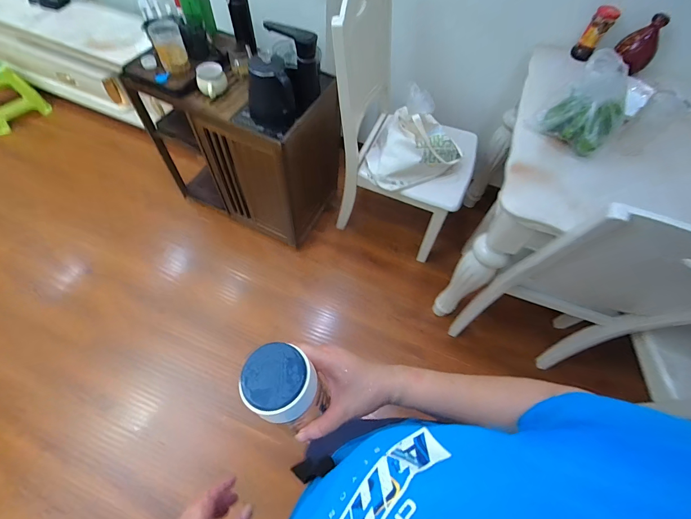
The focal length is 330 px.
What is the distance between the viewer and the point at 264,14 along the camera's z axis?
120.7cm

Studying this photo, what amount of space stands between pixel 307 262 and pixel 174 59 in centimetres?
88.5

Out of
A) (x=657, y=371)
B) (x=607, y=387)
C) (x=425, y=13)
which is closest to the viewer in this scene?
(x=657, y=371)

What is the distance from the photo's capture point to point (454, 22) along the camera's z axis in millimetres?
1354

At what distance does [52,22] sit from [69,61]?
173mm

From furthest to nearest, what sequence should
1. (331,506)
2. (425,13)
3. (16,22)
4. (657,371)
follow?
(16,22)
(425,13)
(657,371)
(331,506)

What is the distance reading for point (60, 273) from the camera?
1.472 metres

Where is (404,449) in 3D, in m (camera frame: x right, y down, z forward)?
(0.043, 0.139, 0.244)

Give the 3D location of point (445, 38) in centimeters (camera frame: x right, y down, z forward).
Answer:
(44.5, -98.6, 142.4)

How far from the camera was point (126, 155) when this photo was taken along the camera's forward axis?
1817mm

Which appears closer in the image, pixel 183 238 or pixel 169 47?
pixel 169 47

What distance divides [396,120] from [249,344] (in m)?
1.016

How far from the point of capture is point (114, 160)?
1.800 m

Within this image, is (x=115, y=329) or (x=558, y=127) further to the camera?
(x=115, y=329)

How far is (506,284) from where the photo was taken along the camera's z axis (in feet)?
3.513

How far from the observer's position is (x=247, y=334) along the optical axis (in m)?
1.338

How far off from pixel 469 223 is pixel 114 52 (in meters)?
2.104

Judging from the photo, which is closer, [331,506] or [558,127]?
[331,506]

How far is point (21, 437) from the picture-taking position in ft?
3.860

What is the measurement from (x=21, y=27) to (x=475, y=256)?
240.5 centimetres

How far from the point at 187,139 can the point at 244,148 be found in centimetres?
43.4

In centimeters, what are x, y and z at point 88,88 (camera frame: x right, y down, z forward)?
(-142.6, -95.5, 180.6)

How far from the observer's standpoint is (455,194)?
3.980 ft
